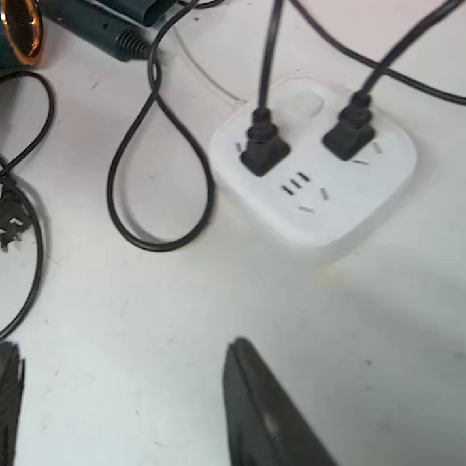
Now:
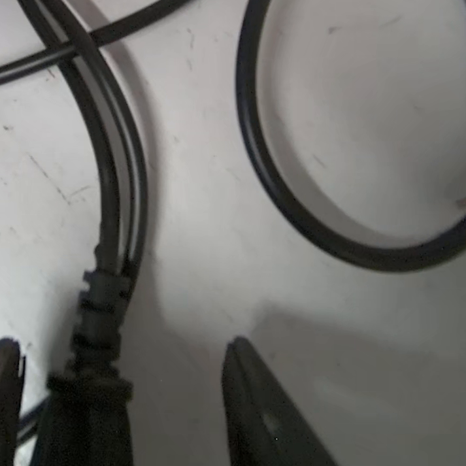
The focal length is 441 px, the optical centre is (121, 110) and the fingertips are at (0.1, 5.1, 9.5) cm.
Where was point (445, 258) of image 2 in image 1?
[185, 239]
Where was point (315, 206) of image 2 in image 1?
[143, 237]
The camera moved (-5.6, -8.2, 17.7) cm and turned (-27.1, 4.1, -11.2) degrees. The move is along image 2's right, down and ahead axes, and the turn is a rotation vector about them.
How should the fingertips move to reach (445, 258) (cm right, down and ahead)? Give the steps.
In image 1: (185, 239)
Lens distortion: small
With the camera's turn undone = (185, 239) rotated by (27.1, -4.1, 11.2) degrees = (146, 34)
Parallax in x = 146 - 445 = -299 px
Pixels from centre = 146 - 121 = 25 px
Depth = (focal length * move right - pixels from centre * move ahead) / parallax = (441 * (-5.6) - 25 * 17.7) / (-299) = (-2469.6 - 442.5) / (-299) = -2912.1 / (-299) = 9.7 cm
Right of the camera: about 7.2 cm
Down from the camera: about 3.1 cm
Offset = (right, down, depth) - fingertips = (7.2, 3.1, 9.7) - (0.1, 5.1, 9.5) = (7.1, -2.0, 0.2) cm
If I closed now, would that point be between the fingertips? no
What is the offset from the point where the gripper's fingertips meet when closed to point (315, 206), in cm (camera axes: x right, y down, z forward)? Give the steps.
In image 1: (143, 237)
Lens distortion: small
With the camera's turn undone = (143, 237) rotated by (27.1, -4.1, 11.2) degrees = (107, 24)
Parallax in x = 107 - 315 = -208 px
Pixels from centre = 107 - 121 = -14 px
Depth = (focal length * move right - pixels from centre * move ahead) / parallax = (441 * (-5.6) - (-14) * 17.7) / (-208) = (-2469.6 - (-247.8)) / (-208) = -2221.8 / (-208) = 10.7 cm
Right of the camera = (x - centre x) * depth / focal length = (315 - 121) * 10.7 / 441 = 4.7 cm
Down from the camera = (y - centre y) * depth / focal length = (206 - 110) * 10.7 / 441 = 2.3 cm
Offset = (right, down, depth) - fingertips = (4.7, 2.3, 10.7) - (0.1, 5.1, 9.5) = (4.6, -2.8, 1.2) cm
If I closed now, would that point be between the fingertips? no
